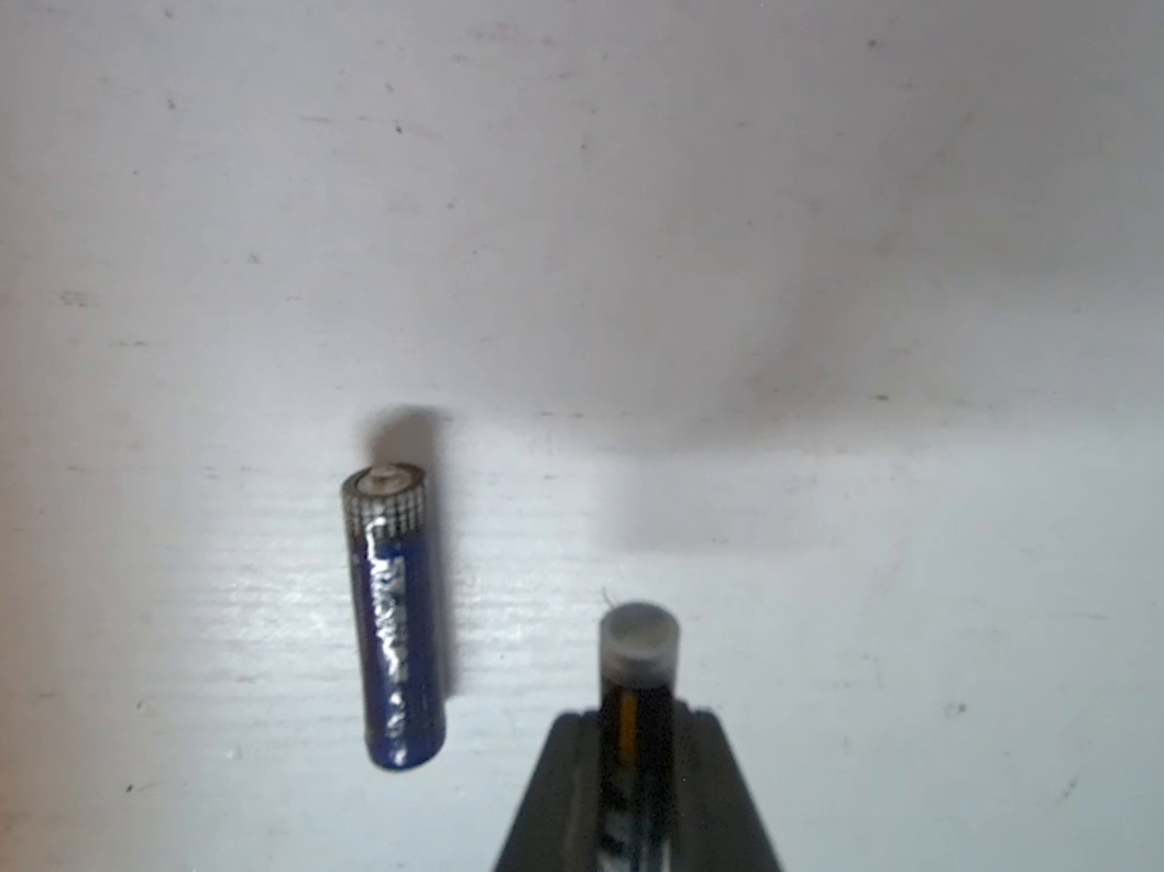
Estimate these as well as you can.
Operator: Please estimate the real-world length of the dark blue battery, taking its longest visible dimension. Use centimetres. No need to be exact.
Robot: 5 centimeters
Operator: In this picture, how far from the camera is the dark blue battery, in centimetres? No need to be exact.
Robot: 11 centimeters
